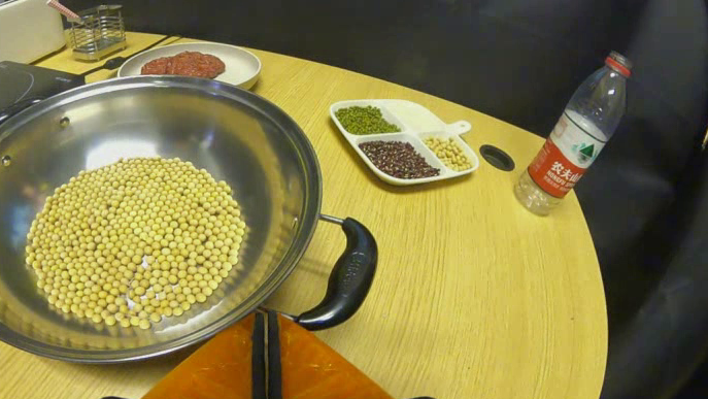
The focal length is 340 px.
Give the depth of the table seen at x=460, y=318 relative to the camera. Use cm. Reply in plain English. The photo places the table seen at x=460, y=318 at a depth of 24.1cm.
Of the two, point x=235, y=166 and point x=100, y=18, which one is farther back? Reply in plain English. Of point x=235, y=166 and point x=100, y=18, the one with the larger depth is point x=100, y=18.
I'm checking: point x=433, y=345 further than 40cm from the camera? no
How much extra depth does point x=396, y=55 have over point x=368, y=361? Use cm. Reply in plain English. Seen from the camera, point x=396, y=55 lies further off than point x=368, y=361 by about 34.0cm.
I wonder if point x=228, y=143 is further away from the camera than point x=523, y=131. no
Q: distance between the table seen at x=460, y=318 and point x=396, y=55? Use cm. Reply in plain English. The vector from the table seen at x=460, y=318 to point x=396, y=55 has a length of 49.1cm.
